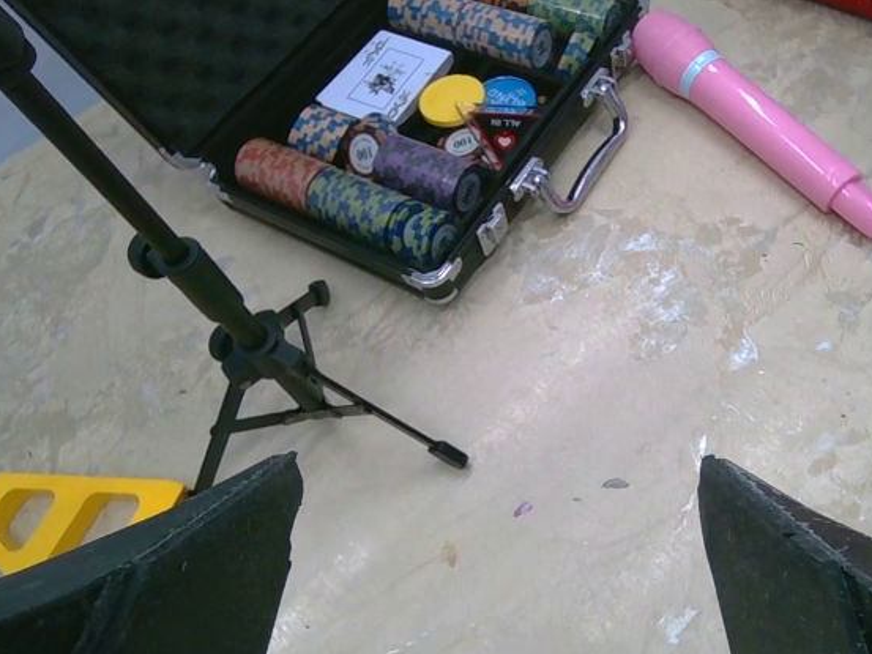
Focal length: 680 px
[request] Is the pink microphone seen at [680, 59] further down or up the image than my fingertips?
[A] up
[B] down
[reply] [A]
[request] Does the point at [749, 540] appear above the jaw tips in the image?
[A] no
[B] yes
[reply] [A]
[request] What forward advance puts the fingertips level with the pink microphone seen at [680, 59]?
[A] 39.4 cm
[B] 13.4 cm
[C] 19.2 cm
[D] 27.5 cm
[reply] [A]
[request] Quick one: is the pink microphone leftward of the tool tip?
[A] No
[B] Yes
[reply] [A]
